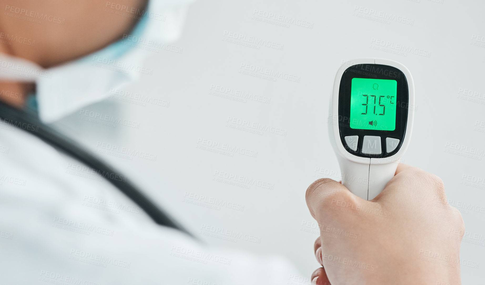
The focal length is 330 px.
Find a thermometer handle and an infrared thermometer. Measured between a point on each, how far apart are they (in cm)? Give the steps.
Thermometer handle: pixel (366, 176), depth: about 18.6 cm
Infrared thermometer: pixel (370, 122), depth: about 18.6 cm
Difference in the image plane: about 3.1 cm
Depth difference = 18.6 - 18.6 = 0.0 cm
Total distance = sqrt(difference in the image plane^2 + depth difference^2) = sqrt(3.1^2 + 0.0^2) = 3.1 cm
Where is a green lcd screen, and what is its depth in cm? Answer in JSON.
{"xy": [373, 104], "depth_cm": 18.6}
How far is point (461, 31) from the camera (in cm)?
26.3
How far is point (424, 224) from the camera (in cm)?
15.7
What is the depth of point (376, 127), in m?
0.186
